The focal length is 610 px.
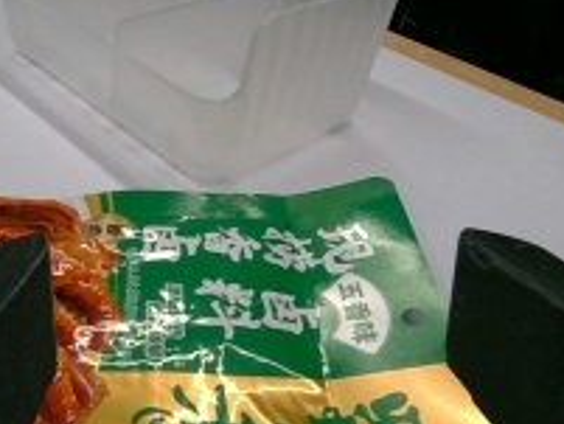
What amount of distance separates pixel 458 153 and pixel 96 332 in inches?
9.76

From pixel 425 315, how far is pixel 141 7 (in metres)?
0.307

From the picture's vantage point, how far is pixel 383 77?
44.4 centimetres

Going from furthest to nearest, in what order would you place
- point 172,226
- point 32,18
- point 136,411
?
point 32,18 > point 172,226 > point 136,411

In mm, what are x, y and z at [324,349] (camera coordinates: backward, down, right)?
(-235, 52, 15)

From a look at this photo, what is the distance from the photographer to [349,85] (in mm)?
350

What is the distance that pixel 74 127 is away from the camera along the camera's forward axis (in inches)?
13.56

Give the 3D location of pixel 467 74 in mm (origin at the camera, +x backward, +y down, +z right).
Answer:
(-508, -108, 144)

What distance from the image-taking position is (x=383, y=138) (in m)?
0.379

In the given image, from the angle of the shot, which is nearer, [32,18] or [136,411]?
[136,411]

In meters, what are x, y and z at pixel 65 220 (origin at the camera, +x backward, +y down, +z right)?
(-0.269, 0.004, -0.099)

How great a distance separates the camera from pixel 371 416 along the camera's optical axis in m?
0.213

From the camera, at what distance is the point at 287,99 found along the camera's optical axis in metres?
0.310

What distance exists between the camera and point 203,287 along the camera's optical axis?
0.242 m

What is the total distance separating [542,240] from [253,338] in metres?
0.172

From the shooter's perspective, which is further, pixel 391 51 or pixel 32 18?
pixel 391 51

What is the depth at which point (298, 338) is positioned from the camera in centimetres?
23.6

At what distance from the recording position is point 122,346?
214mm

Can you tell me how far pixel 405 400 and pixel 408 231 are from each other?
0.083m

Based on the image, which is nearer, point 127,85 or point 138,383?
point 138,383

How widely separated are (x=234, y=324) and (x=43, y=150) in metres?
0.164

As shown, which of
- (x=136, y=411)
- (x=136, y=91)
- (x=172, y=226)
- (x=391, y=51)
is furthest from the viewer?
(x=391, y=51)

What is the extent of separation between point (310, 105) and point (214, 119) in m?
0.066
